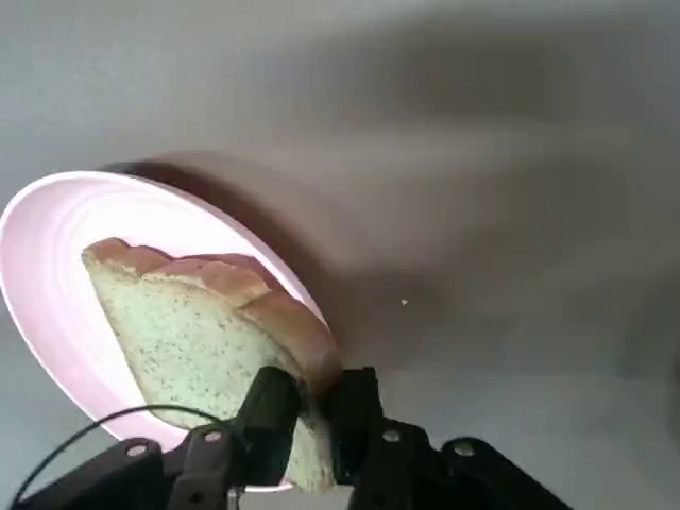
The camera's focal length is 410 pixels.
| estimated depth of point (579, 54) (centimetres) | 11.8 |
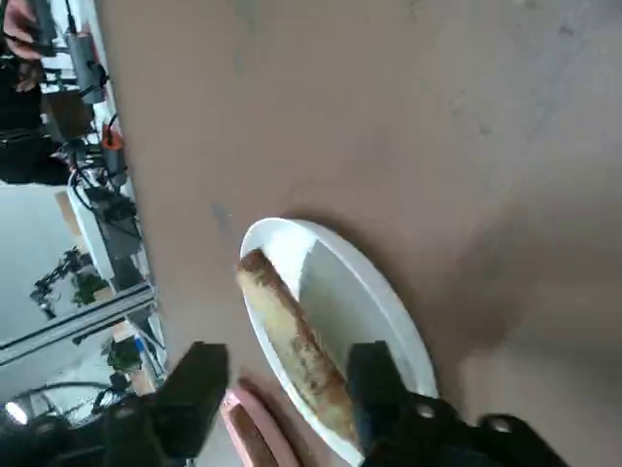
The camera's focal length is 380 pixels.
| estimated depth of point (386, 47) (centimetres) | 14.7 |
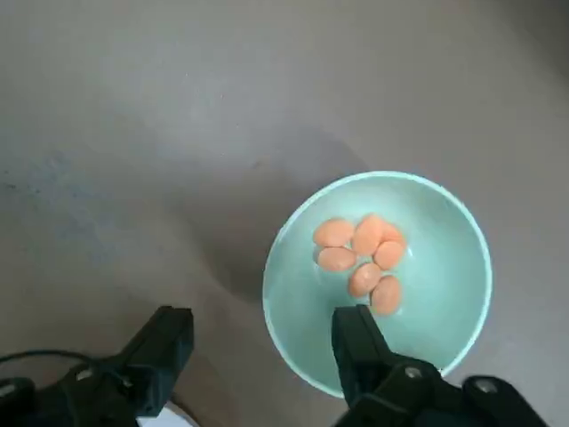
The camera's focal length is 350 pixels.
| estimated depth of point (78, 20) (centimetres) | 20.4 |
